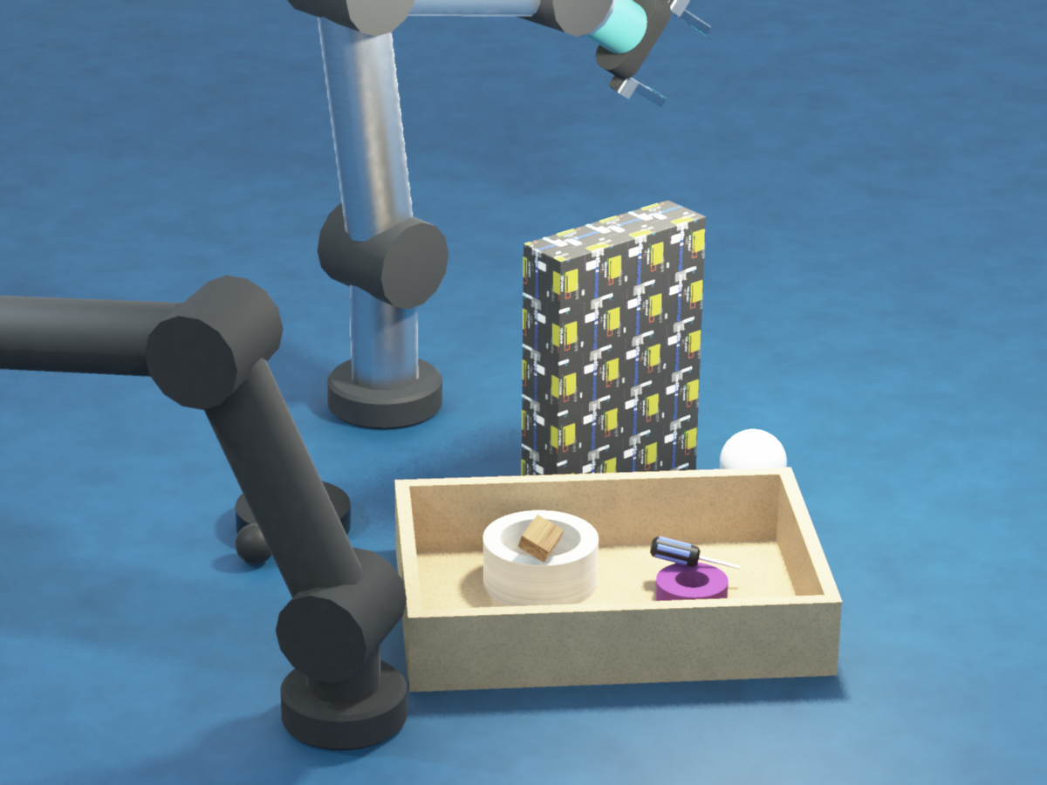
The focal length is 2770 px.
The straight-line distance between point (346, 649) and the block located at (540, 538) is twenty-nine centimetres.
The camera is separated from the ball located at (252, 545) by two hundred sixty-one centimetres.
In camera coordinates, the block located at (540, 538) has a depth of two hundred fifty-two centimetres.
